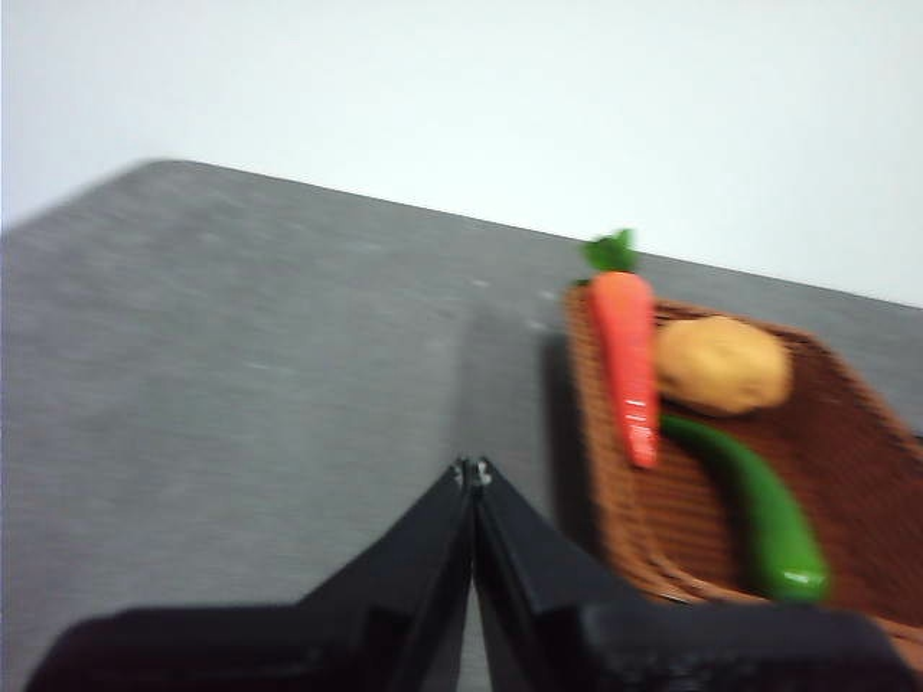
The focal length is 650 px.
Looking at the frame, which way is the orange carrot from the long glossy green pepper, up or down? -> up
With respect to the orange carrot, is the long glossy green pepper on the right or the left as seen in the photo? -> right
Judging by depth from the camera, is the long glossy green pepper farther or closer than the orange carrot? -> closer
